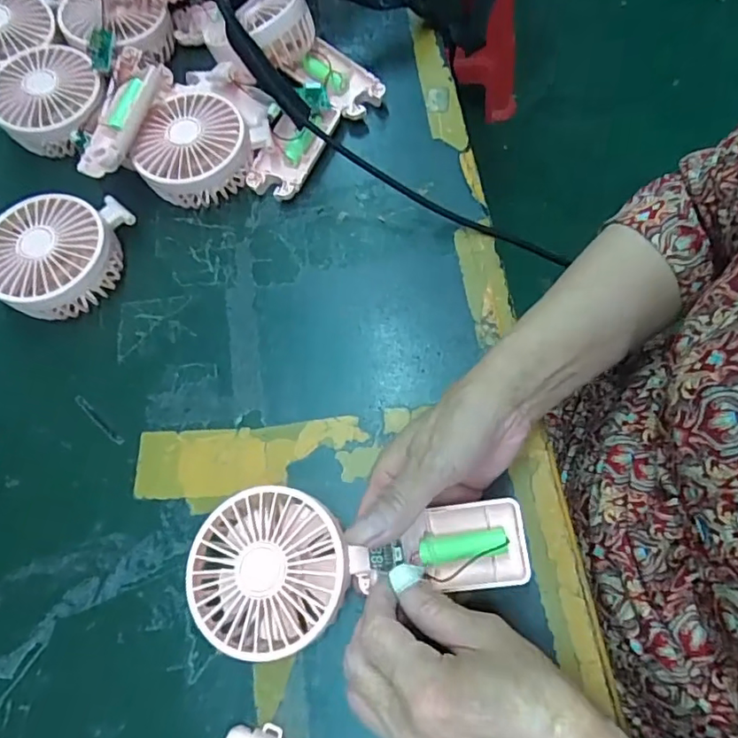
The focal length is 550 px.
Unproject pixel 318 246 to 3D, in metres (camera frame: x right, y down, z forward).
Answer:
(-0.038, -0.094, 0.424)

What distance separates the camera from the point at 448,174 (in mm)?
439

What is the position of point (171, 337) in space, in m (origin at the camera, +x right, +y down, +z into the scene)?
(-0.142, -0.024, 0.410)

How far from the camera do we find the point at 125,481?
1.234 feet

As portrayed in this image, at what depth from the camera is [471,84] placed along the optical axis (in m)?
1.373

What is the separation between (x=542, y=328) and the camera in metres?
0.314

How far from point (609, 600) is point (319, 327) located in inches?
10.40

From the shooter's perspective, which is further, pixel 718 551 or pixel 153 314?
pixel 153 314

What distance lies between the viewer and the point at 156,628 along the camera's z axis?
34.0 cm

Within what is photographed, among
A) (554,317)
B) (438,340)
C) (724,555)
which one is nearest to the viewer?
(724,555)

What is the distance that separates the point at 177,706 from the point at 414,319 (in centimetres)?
27.6

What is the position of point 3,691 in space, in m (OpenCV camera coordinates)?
(-0.211, 0.186, 0.337)

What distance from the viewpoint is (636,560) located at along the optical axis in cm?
32.5

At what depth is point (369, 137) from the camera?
1.512ft

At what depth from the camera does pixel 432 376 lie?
37.6 cm

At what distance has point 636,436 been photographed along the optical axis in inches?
13.93

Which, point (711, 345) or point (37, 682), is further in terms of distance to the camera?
point (37, 682)

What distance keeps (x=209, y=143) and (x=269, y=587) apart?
1.035 ft

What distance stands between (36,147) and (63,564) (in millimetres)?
334

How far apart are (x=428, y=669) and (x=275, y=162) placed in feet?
1.236

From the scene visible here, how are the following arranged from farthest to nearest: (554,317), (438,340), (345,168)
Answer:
(345,168), (438,340), (554,317)

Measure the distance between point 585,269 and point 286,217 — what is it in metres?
0.230

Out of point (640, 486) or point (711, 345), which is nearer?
point (711, 345)
